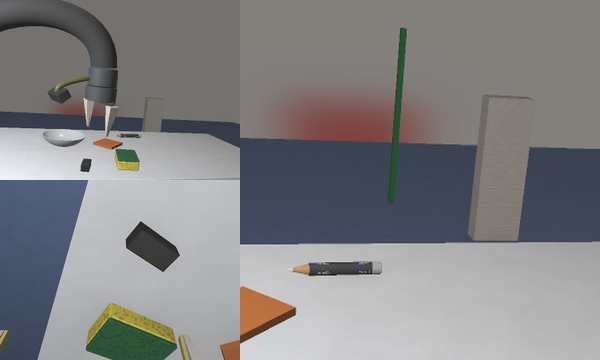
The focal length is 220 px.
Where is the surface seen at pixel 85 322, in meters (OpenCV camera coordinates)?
(-0.045, 0.068, 0.286)

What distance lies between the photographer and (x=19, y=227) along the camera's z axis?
1.02m

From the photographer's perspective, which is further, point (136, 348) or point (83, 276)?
point (136, 348)

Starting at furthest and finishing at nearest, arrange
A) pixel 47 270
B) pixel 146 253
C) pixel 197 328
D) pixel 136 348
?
pixel 47 270, pixel 197 328, pixel 136 348, pixel 146 253

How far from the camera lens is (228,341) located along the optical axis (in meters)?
0.31

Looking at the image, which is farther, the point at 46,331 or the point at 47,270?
the point at 47,270

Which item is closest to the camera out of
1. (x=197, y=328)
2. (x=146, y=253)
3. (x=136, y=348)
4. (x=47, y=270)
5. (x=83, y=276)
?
(x=146, y=253)

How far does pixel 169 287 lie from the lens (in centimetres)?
25.4

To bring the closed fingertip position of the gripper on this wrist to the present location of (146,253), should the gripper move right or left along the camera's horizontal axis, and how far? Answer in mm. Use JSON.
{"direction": "right", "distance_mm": 39}

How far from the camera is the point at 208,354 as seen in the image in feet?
1.07

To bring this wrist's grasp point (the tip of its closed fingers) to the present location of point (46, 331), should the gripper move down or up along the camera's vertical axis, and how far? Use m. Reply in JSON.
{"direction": "down", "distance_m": 0.046}

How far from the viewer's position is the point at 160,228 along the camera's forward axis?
0.21 m

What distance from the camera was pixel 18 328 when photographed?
55.25 inches

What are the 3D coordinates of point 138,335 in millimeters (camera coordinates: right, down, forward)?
(21, 75, 253)

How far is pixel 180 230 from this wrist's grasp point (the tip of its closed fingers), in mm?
140

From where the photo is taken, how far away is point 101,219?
208 mm

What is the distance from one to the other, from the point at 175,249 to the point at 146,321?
10.4cm

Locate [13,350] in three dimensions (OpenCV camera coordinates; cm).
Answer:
(-74.3, 56.1, 153.1)

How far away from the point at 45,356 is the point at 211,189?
30.5cm

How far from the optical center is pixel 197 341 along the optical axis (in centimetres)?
30.8

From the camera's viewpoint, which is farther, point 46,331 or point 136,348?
point 46,331

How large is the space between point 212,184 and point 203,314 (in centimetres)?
16.0

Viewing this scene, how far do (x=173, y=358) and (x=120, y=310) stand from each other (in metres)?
0.14

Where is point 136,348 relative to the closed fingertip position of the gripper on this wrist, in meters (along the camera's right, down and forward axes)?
(0.034, 0.060, 0.147)

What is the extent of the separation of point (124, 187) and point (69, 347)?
0.762ft

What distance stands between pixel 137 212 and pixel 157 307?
0.405 feet

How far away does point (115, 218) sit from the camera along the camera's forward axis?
0.21m
